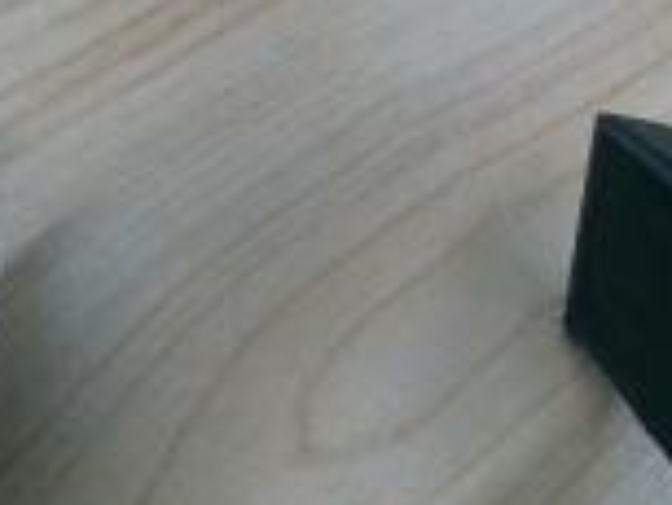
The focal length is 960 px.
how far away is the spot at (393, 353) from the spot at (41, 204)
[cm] 4.3 cm
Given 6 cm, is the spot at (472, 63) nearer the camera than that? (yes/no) no
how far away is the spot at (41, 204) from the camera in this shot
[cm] 10.8 cm
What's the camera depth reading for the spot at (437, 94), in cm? 12.0 cm
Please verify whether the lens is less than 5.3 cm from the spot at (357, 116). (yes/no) no
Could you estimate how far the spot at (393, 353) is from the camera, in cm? 10.6 cm
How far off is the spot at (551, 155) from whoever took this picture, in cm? 11.9 cm
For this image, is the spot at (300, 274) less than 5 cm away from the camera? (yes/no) no
